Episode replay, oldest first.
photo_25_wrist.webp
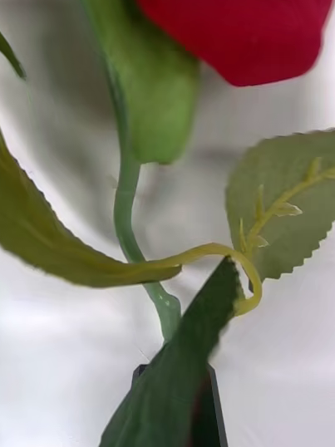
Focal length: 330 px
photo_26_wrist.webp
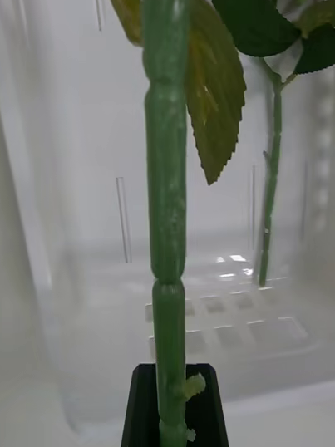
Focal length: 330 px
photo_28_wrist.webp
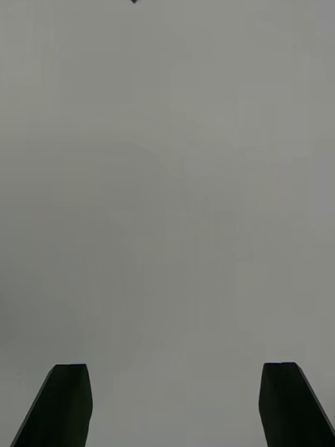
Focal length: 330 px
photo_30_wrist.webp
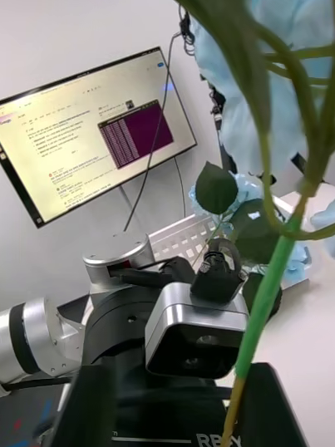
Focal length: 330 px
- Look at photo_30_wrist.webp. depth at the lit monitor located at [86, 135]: 175.2 cm
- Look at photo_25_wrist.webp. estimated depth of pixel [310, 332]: 10.1 cm
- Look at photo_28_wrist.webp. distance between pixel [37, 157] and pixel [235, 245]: 21.0 cm
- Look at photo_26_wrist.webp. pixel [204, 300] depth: 28.2 cm
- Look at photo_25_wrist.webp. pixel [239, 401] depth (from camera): 11.5 cm
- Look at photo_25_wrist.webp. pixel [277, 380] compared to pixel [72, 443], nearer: pixel [277, 380]
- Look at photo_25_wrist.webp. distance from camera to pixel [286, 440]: 12.0 cm
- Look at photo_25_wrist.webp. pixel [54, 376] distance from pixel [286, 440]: 8.7 cm
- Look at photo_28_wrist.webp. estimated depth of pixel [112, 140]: 30.9 cm
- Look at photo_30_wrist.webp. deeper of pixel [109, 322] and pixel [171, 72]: pixel [171, 72]
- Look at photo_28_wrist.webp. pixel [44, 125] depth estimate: 32.0 cm
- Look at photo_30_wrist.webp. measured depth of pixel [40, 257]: 237.8 cm
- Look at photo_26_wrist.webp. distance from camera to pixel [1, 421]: 31.6 cm
